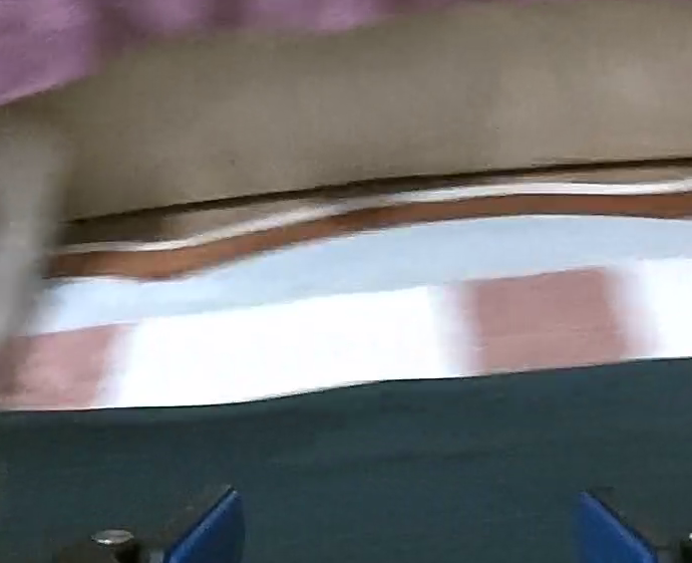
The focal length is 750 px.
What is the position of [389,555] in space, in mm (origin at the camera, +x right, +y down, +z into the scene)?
(13, 84, 218)

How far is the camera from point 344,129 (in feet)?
1.208

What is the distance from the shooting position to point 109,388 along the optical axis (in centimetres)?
29.8

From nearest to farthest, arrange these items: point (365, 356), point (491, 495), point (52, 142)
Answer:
point (491, 495), point (365, 356), point (52, 142)

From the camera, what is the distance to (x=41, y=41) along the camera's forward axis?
300 millimetres

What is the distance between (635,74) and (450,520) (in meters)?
0.236

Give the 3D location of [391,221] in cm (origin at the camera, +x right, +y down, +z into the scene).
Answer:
(2.1, -2.8, 35.0)

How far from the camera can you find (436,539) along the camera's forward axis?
0.718 ft

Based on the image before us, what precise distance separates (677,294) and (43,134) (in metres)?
0.309

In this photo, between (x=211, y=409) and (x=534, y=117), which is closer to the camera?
(x=211, y=409)

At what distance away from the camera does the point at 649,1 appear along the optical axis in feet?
1.017

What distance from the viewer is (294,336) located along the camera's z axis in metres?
0.304

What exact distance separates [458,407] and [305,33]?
7.11 inches

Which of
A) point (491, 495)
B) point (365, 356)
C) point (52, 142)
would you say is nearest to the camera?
point (491, 495)

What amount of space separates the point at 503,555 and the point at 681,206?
0.197m

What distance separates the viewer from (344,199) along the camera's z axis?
1.216ft

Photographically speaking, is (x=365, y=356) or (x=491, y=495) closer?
(x=491, y=495)

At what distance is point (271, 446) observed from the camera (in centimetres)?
25.9

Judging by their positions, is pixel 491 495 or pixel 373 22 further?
pixel 373 22

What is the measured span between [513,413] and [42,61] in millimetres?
248

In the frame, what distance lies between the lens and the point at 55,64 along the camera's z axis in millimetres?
308

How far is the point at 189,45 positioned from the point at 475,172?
0.156 metres

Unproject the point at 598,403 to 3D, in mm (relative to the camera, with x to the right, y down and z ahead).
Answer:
(87, 42, 246)
